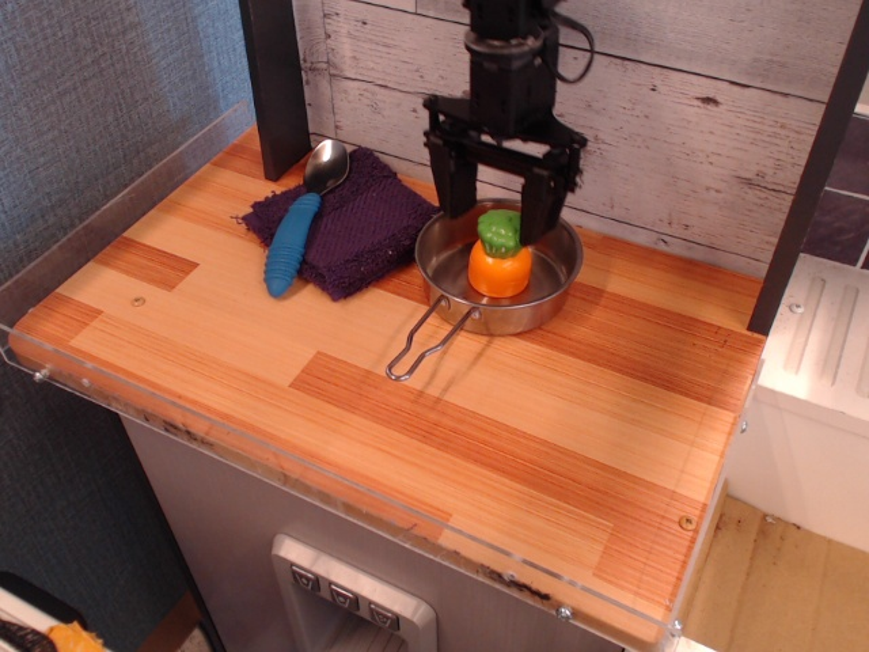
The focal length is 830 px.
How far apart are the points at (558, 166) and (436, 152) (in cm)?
7.4
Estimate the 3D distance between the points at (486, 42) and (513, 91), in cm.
2.8
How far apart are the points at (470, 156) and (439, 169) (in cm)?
2.0
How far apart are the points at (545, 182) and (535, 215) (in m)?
0.022
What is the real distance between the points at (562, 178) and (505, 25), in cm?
8.4
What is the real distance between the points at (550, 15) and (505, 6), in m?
0.026
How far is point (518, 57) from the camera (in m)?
0.408
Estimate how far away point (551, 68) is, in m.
0.445
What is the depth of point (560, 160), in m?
0.436
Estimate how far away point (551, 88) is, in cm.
45.4
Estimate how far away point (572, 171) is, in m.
0.436
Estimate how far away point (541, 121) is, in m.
0.445
